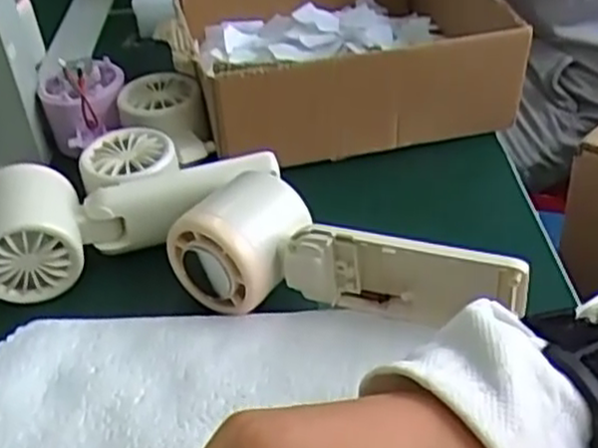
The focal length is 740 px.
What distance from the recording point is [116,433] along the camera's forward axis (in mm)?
312

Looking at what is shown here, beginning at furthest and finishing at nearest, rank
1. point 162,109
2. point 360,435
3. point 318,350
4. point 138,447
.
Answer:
point 162,109 → point 318,350 → point 138,447 → point 360,435

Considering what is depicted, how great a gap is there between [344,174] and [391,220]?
0.041 meters

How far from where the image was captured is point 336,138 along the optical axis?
0.459 metres

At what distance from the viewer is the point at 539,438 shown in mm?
223

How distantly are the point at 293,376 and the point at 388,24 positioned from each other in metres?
0.313

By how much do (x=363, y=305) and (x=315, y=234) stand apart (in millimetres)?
45

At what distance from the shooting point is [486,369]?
0.780 ft

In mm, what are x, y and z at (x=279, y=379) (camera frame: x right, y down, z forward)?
(-9, 69, 329)

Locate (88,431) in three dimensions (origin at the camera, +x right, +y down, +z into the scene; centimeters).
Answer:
(-9.0, 8.9, 31.4)

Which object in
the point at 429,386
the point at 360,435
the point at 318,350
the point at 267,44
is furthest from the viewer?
the point at 267,44

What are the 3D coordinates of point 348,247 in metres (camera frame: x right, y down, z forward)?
(0.022, 0.011, 0.340)

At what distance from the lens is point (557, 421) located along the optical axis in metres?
0.236

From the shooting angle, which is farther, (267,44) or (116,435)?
(267,44)

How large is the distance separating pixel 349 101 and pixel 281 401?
0.623 ft

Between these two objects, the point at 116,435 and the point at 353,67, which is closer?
the point at 116,435

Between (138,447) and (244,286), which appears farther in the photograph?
(244,286)

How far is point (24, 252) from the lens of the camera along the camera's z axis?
14.40 inches

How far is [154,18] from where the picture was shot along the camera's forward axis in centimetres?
62.4

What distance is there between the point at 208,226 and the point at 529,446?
175mm

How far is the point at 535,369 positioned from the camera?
0.792ft

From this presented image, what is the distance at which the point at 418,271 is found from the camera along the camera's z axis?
1.092 feet

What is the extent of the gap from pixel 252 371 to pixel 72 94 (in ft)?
0.744
